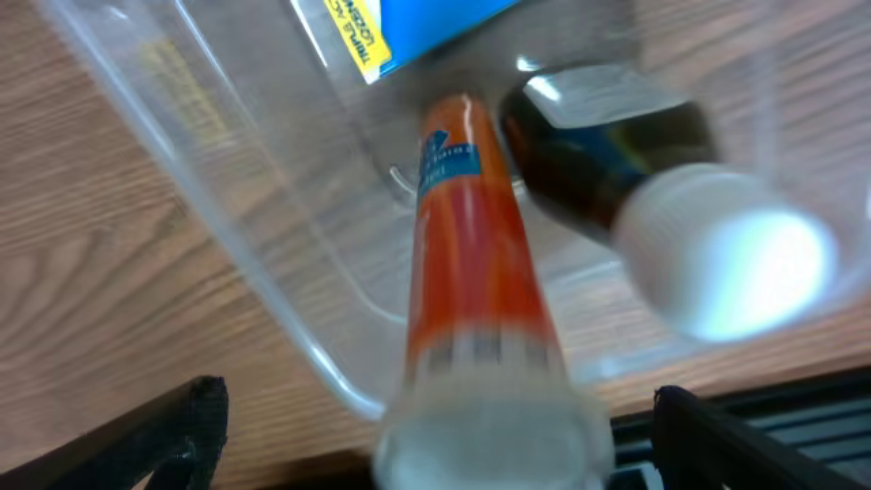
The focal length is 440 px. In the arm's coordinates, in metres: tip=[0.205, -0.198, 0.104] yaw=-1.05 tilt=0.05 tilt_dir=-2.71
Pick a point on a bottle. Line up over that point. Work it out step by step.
Bottle: at (727, 256)
Where the gripper would land: (437, 199)
Offset right in the image ≈ 0.046 m
Offset up in the image ≈ 0.042 m, after correcting for the viewing angle (in raw pixels, the point is below the landing spot)
Image right, in the arm's axes = (cos(yaw), sin(yaw)) = (cos(-1.05), sin(-1.05)) = (0.498, -0.867)
Image up, in the arm's axes = (-sin(yaw), cos(yaw)) = (0.867, 0.498)
Move = offset right × image right + offset up × image up = 0.046 × (0.498, -0.867) + 0.042 × (0.867, 0.498) = (0.059, -0.019) m
Target = tip + move = (0.205, -0.198) + (0.059, -0.019) = (0.264, -0.217) m
Length of the move = √(0.059² + (-0.019)²) = 0.062 m
Lined up already (within 0.02 m)? 0.062 ≥ 0.02, so no
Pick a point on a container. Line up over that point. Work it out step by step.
Container: at (279, 138)
Where the gripper would land: (437, 199)
Offset right in the image ≈ -0.066 m
Offset up in the image ≈ 0.026 m
Image right, in the arm's axes = (cos(yaw), sin(yaw)) = (cos(-1.05), sin(-1.05)) = (0.498, -0.867)
Image up, in the arm's axes = (-sin(yaw), cos(yaw)) = (0.867, 0.498)
Move = offset right × image right + offset up × image up = -0.066 × (0.498, -0.867) + 0.026 × (0.867, 0.498) = (-0.010, 0.070) m
Target = tip + move = (0.205, -0.198) + (-0.010, 0.070) = (0.195, -0.128) m
Length of the move = √((-0.010)² + 0.070²) = 0.071 m
Lined up already (within 0.02 m)? 0.071 ≥ 0.02, so no
